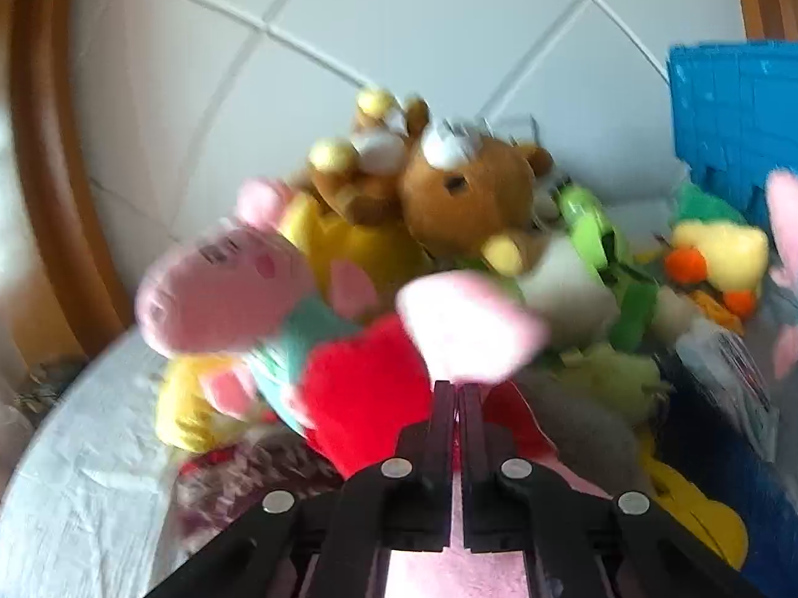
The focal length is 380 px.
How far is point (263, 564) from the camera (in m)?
0.047
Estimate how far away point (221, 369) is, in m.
0.243
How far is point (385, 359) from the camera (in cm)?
16.3
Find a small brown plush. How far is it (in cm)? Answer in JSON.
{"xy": [465, 187], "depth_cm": 26.3}
